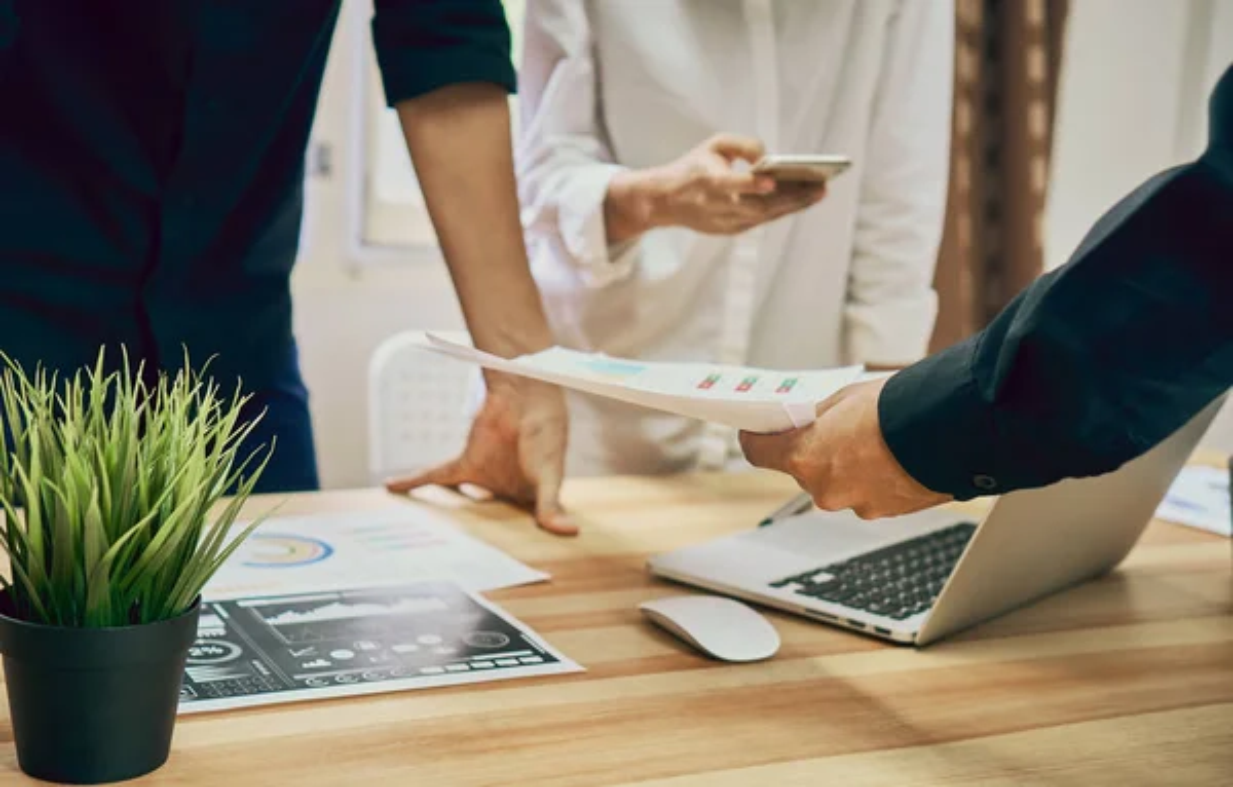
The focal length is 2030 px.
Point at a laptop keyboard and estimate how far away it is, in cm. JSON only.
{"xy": [888, 574], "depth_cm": 150.0}
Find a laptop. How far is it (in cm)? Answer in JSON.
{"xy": [942, 553], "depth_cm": 156.9}
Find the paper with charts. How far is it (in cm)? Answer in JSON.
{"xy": [675, 383], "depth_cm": 134.2}
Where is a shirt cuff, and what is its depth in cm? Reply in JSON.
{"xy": [942, 424], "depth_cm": 121.8}
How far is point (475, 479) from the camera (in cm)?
174.4
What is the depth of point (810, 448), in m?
1.294
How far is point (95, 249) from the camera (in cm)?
167.8
